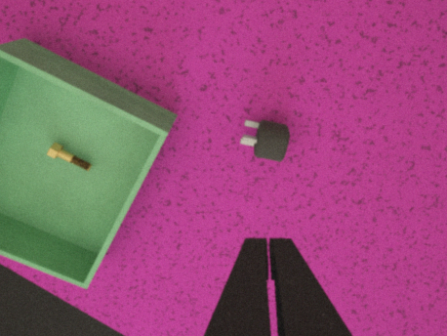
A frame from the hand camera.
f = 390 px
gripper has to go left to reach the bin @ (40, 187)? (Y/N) Y
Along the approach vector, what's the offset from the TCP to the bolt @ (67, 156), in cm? 26.8 centimetres
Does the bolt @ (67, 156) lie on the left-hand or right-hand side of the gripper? left
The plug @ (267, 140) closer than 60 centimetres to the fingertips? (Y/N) Y
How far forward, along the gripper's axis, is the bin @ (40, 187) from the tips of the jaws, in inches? 11.1 inches
